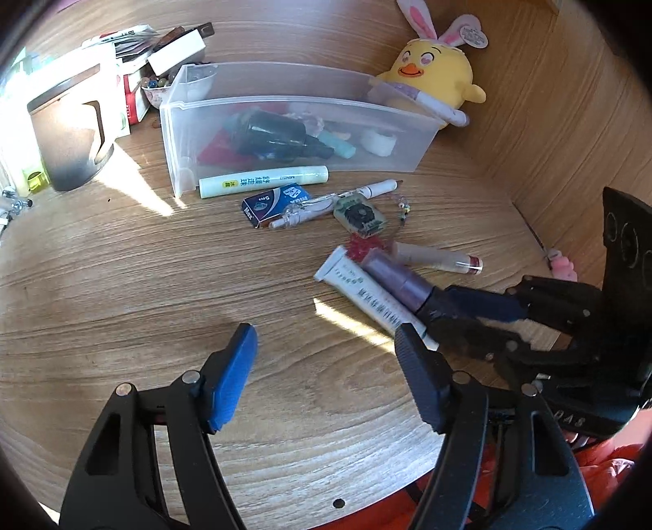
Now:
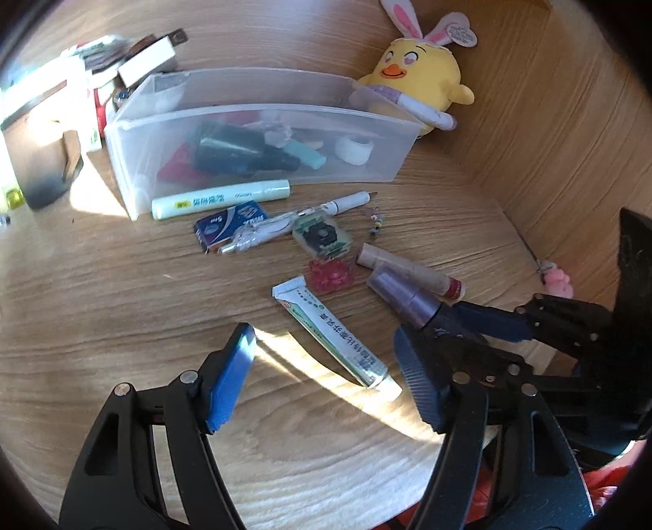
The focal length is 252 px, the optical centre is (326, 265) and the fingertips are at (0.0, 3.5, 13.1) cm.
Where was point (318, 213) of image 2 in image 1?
[356, 196]
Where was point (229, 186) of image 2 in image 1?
[274, 170]
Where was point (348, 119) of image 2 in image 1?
[373, 113]
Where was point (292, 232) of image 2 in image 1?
[333, 212]
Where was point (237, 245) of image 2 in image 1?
[287, 220]
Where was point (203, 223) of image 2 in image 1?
[251, 201]
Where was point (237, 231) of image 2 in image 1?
[286, 208]
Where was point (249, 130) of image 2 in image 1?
[290, 119]
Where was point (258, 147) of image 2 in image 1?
[298, 136]
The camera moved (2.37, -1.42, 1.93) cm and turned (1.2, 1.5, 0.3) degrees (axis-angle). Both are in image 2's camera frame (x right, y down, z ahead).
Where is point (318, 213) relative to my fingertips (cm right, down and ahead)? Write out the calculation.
Same point in image 1: (356, 196)
Lens distortion: small
Corrected for the turn = (356, 196) rotated by (-1.2, -1.5, -0.3) degrees = (349, 202)
Shift in x = 349 - 318 = 31 px
Pixels from centre = 349 - 326 = 23 px
Depth = (focal length * move right - pixels from centre * move ahead) / shift = (252 * 2.37 - 23 * 1.93) / 31 = (597.24 - 44.39) / 31 = 552.85 / 31 = 17.8 cm
Right of the camera = (x - centre x) * depth / focal length = (318 - 326) * 17.8 / 252 = -0.6 cm
Down from the camera = (y - centre y) * depth / focal length = (213 - 265) * 17.8 / 252 = -3.7 cm
From the fingertips = (right, down, depth) - fingertips = (-0.6, -3.7, 17.8) - (0.0, 3.5, 13.1) = (-0.6, -7.2, 4.7) cm
Is that point where the fingertips would close? no
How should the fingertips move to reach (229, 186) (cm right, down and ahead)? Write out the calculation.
Same point in image 1: (274, 170)
Lens distortion: too large to triangulate
Depth: about 16.8 cm
Right of the camera: about -7.1 cm
Down from the camera: about -5.7 cm
From the fingertips = (right, down, depth) - fingertips = (-7.1, -5.7, 16.8) - (0.0, 3.5, 13.1) = (-7.1, -9.2, 3.7) cm
Is that point where the fingertips would close? no
